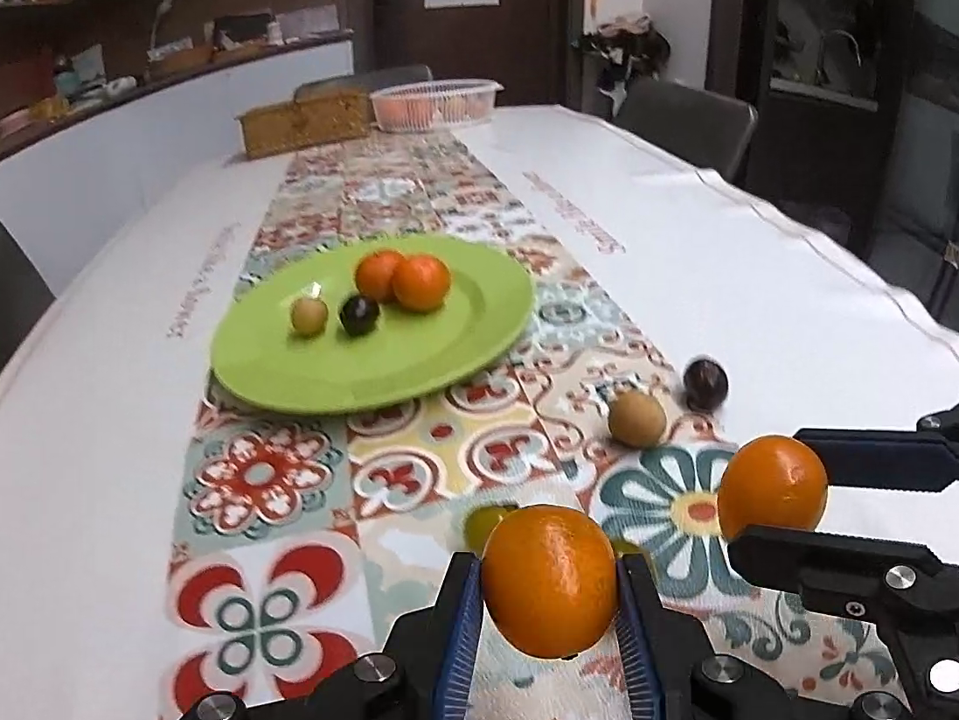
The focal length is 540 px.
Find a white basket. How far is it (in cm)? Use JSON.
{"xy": [448, 103], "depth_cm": 85.4}
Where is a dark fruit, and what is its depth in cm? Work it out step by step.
Pixel: (706, 380)
Opposite edges: (705, 358), (705, 412)
Size in the image = 412 − 358 = 54 px
Actual size ≈ 3.0 cm
Distance from the camera = focal length × actual size ÷ size in the image = 540 × 3.0 ÷ 54 = 30.0 cm
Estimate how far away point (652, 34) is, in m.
1.753
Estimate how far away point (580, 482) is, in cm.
25.2
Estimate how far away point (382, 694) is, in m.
0.071
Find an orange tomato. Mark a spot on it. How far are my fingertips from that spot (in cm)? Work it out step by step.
Where the fingertips would meet: pixel (546, 571), depth ≈ 13.1 cm
Orange tomato: pixel (545, 565), depth ≈ 11.1 cm
Ahead = object depth − fingertip depth = 11.1 − 13.1 = -2.0 cm
Right of the fingertips ≈ 0.0 cm
Down from the fingertips ≈ -0.6 cm
Total distance = √(ahead² + right² + down²) = √((-2.0)² + 0.0² + (-0.6)²) = 2.1 cm
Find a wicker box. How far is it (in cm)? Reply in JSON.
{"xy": [283, 127], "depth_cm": 82.2}
